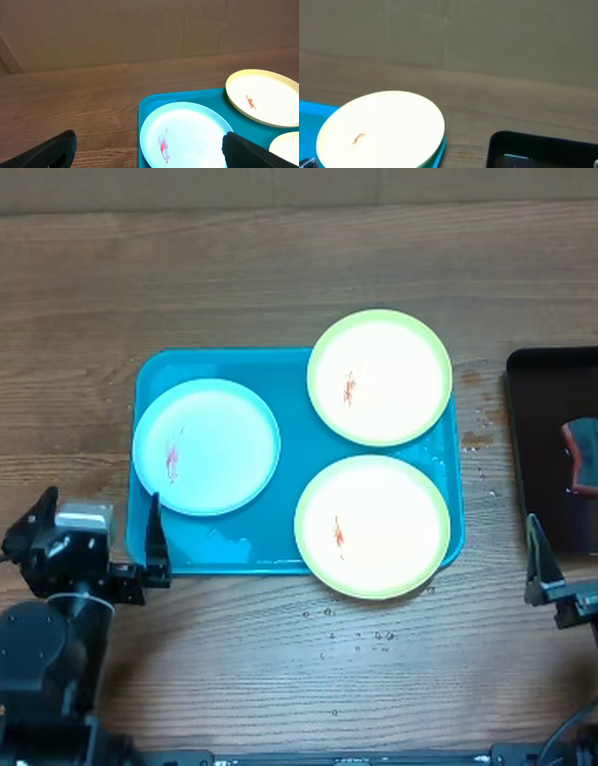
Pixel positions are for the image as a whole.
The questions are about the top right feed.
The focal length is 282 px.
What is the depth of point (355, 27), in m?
0.709
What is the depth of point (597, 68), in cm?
61.2
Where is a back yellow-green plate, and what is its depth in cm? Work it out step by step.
Pixel: (381, 136)
Opposite edges: (317, 137), (443, 137)
Size in pixels = 443 - 317 = 126 px
Real size ≈ 18.5 cm
Distance from the camera = focal length * real size / size in pixels = 282 * 18.5 / 126 = 41.4 cm
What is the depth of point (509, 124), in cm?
49.7
